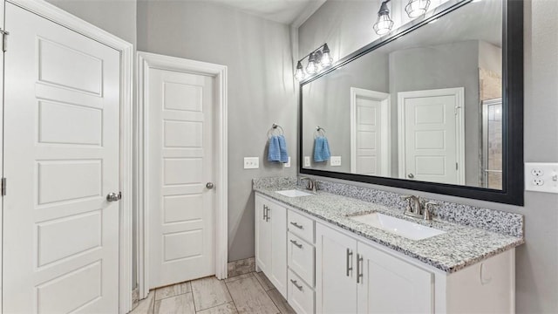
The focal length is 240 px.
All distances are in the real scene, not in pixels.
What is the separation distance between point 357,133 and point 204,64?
1555mm

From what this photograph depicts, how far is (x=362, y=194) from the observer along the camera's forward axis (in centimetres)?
187

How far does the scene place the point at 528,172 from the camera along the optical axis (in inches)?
39.6

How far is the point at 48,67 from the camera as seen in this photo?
140 cm

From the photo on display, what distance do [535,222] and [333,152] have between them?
4.64 feet

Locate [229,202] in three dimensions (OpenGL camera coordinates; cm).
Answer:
(-49, -46, -243)

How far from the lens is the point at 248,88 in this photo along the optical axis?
98.4 inches

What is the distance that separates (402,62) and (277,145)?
1.33 m

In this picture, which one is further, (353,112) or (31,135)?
(353,112)

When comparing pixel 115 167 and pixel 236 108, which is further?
pixel 236 108

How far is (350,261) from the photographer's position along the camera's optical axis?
124 centimetres

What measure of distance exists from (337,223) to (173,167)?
163 cm

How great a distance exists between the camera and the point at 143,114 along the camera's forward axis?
2070 mm

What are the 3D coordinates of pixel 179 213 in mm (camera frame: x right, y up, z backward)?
(-943, -531, -2287)

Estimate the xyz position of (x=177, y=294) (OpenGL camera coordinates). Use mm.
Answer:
(-892, -1206, -2125)

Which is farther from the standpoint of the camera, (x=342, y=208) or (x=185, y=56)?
(x=185, y=56)

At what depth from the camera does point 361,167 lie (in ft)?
6.32

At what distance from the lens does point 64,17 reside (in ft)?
4.78

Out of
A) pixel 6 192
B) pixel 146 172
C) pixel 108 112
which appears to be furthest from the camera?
pixel 146 172

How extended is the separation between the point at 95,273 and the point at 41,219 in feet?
1.76

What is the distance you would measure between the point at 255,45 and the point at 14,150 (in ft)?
6.73

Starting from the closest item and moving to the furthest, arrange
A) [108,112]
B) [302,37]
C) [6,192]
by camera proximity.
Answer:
1. [6,192]
2. [108,112]
3. [302,37]

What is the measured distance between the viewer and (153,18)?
2.13 meters
